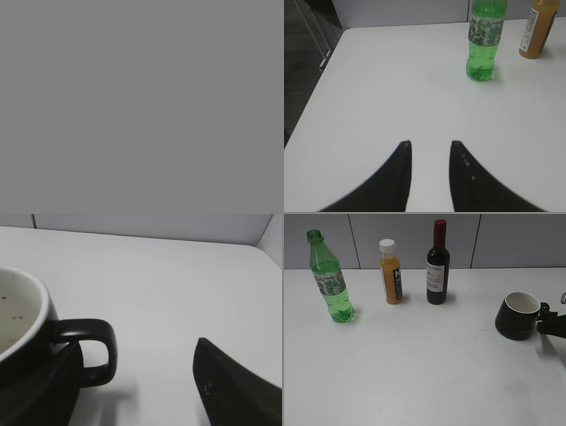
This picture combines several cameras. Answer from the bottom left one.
The estimated depth of the black mug at x=27, y=346 from the camera is 8.4 cm.
To aim directly at the black mug at x=27, y=346, the end effector must shift, in its own camera frame, up.
To line up with the black mug at x=27, y=346, the gripper must shift left.
